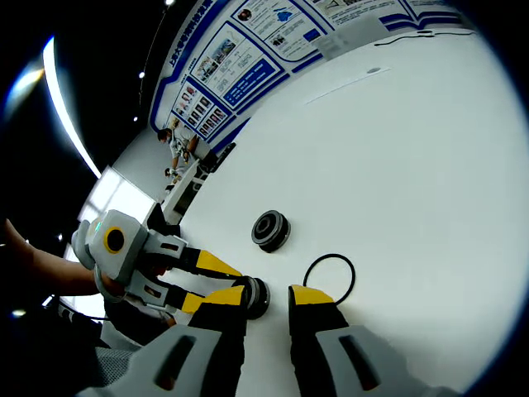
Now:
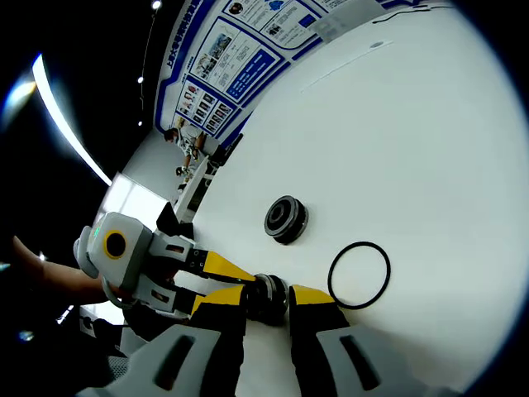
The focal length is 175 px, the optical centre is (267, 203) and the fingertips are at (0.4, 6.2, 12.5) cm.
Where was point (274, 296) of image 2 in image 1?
[258, 297]
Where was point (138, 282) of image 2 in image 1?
[132, 276]
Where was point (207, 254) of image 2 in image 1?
[200, 252]
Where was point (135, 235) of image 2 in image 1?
[132, 232]
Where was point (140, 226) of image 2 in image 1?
[137, 224]
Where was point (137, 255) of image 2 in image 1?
[132, 251]
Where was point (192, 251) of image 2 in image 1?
[185, 250]
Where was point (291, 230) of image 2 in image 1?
[275, 240]
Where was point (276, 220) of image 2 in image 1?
[262, 231]
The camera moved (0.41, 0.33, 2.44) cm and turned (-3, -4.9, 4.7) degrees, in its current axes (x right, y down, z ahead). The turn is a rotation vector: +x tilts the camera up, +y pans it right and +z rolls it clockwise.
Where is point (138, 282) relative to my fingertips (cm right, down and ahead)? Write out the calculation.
Same point in image 1: (132, 276)
Lens distortion: significant, but it mostly cancels in the depth
Without the rotation = (132, 276) rotated by (3, 4.9, -4.7) degrees = (162, 271)
Parallax in x = 162 - 138 = 24 px
Pixels from centre = 162 - 267 = -105 px
Depth = (focal length × move right - pixels from centre × move ahead) / parallax = (175 × 0.41 - (-105) × 2.44) / 24 = (71.75 - (-256.2)) / 24 = 327.95 / 24 = 13.7 cm
Right of the camera ≈ -14.1 cm
Down from the camera ≈ 8.6 cm
From the fingertips = (right, down, depth) - fingertips = (-14.1, 8.6, 13.7) - (0.4, 6.2, 12.5) = (-14.5, 2.4, 1.2) cm
Between the fingers? no
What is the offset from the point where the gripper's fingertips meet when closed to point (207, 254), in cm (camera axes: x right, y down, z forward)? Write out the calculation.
Same point in image 1: (200, 252)
Lens distortion: too large to triangulate
Depth by eye ≈ 14.3 cm
Right of the camera ≈ -5.3 cm
Down from the camera ≈ 4.4 cm
From the fingertips = (right, down, depth) - fingertips = (-5.3, 4.4, 14.3) - (0.4, 6.2, 12.5) = (-5.7, -1.8, 1.8) cm
Between the fingers? no
